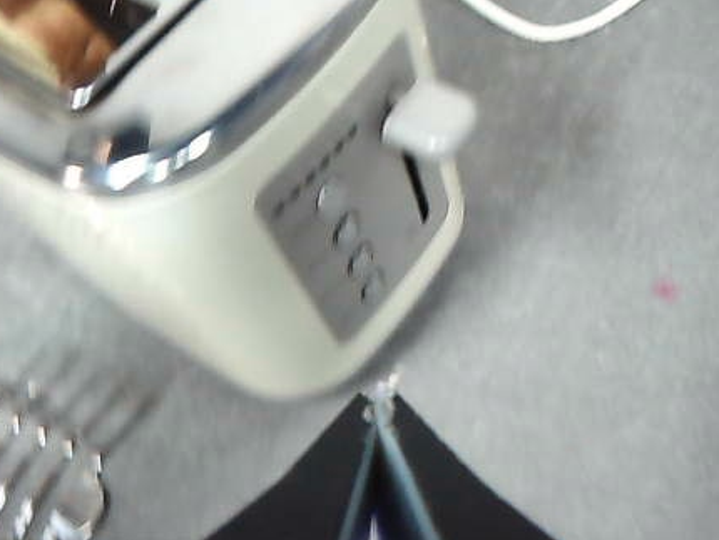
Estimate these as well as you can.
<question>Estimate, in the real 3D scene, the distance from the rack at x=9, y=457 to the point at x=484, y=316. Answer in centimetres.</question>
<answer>about 25 cm</answer>
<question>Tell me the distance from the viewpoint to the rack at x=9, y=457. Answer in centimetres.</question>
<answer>about 39 cm</answer>
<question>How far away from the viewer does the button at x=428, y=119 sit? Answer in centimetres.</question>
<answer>about 26 cm</answer>
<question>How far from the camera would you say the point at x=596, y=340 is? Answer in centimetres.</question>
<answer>about 35 cm</answer>
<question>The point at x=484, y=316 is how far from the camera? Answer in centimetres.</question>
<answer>about 37 cm</answer>
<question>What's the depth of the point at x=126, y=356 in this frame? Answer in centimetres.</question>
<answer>about 41 cm</answer>
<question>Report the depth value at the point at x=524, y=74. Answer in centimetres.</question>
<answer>about 44 cm</answer>
